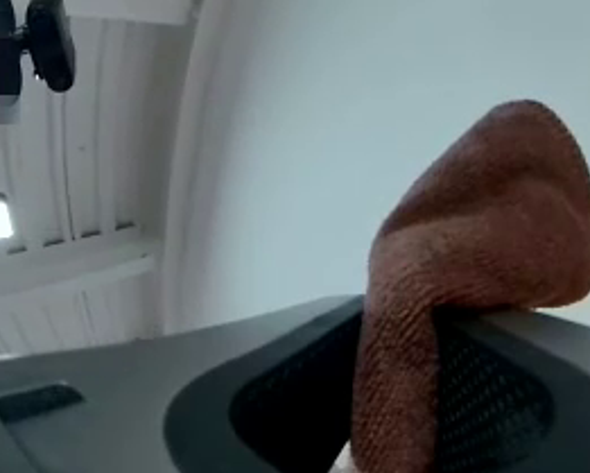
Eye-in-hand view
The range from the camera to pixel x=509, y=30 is 0.57m.
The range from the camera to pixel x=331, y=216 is 1.25m.
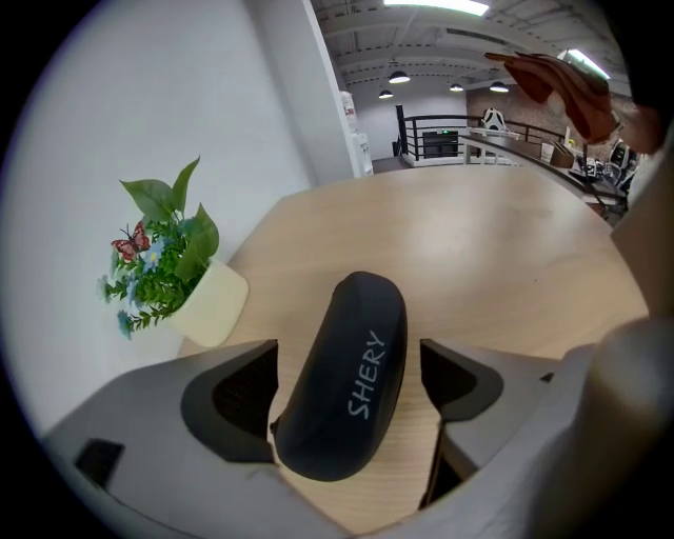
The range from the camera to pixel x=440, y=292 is 0.16m.
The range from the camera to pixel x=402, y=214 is 0.27m.
